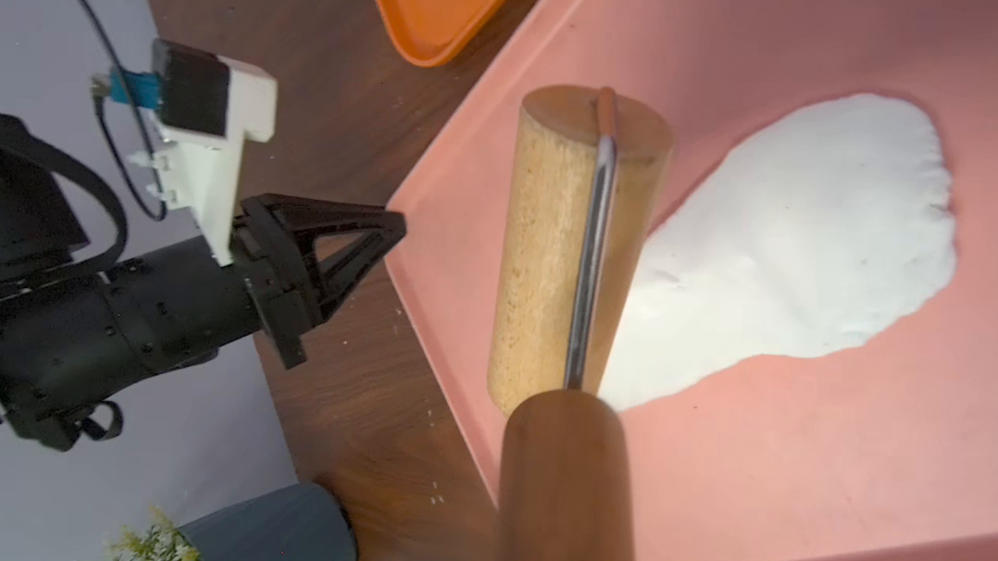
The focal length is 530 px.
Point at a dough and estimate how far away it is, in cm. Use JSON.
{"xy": [807, 237], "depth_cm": 20.2}
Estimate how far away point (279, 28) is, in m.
0.413
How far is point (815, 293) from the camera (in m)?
0.205
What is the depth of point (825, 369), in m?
0.212
